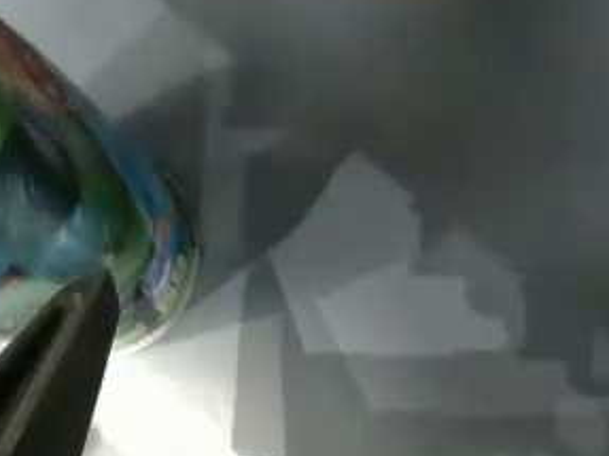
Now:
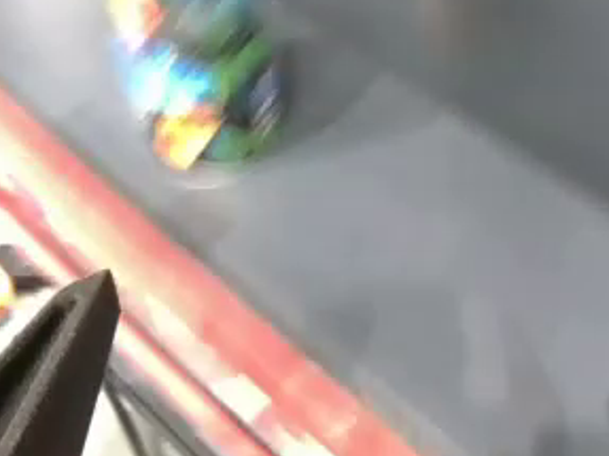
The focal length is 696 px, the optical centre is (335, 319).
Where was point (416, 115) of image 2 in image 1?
[379, 215]
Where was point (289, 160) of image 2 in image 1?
[182, 311]
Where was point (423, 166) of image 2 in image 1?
[391, 314]
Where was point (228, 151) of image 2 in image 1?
hidden
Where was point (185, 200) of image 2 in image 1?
hidden
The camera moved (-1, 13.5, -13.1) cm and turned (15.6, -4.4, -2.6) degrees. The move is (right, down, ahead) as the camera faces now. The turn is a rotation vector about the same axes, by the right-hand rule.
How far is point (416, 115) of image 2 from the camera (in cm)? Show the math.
Match in image 1: (379, 215)
Lens distortion: small
Corrected for the turn = (379, 215) rotated by (-15.6, 4.4, 2.6) degrees = (434, 409)
Parallax in y = 409 - 115 = 294 px
Pixels from centre = 409 - 319 = 90 px
Depth = (focal length * move down - pixels from centre * move ahead) / parallax = (696 * 13.5 - 90 * (-13.1)) / 294 = (9396 - (-1179)) / 294 = 10575 / 294 = 36.0 cm
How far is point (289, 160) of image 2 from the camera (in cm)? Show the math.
Match in image 1: (182, 311)
Lens distortion: small
Corrected for the turn = (182, 311) rotated by (-15.6, 4.4, 2.6) degrees = (230, 497)
Parallax in y = 497 - 160 = 337 px
Pixels from centre = 497 - 319 = 178 px
Depth = (focal length * move down - pixels from centre * move ahead) / parallax = (696 * 13.5 - 178 * (-13.1)) / 337 = (9396 - (-2331.8)) / 337 = 11727.8 / 337 = 34.8 cm
